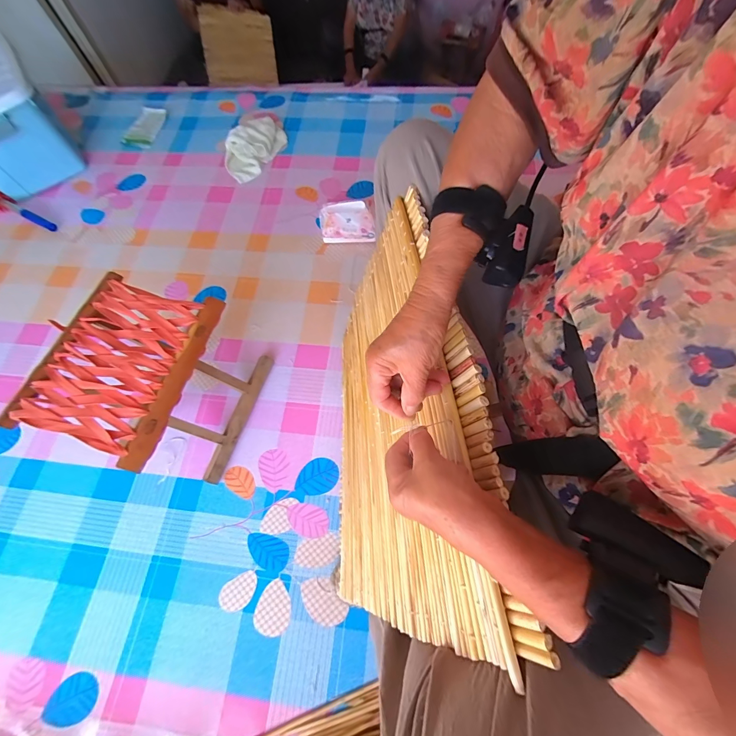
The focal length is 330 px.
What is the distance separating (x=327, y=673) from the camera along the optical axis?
0.544m

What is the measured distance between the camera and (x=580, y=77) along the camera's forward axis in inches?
8.80

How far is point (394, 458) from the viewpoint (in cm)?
30.0

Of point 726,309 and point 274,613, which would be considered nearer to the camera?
point 726,309

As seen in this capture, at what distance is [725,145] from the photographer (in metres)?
0.150

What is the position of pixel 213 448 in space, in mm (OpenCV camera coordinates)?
(-320, 167, 694)

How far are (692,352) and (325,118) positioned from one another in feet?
3.776

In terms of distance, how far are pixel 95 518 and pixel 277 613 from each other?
39.6cm

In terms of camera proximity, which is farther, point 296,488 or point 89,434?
point 296,488

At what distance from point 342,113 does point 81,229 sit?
31.65 inches

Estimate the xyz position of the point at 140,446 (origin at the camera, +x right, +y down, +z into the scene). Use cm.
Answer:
(-31.3, 10.8, 46.1)

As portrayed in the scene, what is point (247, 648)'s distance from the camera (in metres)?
0.565

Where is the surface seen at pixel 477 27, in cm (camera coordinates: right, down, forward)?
(54.3, -168.1, 165.3)

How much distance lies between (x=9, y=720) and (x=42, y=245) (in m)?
1.006

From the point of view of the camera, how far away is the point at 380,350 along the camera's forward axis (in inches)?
11.59

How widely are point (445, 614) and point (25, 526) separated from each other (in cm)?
80.3

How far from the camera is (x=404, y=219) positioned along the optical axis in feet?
1.394

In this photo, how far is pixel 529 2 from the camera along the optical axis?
0.226m

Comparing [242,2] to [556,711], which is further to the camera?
[242,2]

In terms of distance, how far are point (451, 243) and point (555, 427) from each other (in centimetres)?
18.1

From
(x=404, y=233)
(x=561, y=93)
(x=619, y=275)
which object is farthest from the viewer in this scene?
(x=404, y=233)

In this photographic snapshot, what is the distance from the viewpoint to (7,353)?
30.97 inches

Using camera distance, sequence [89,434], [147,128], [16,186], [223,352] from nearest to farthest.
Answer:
1. [89,434]
2. [223,352]
3. [16,186]
4. [147,128]
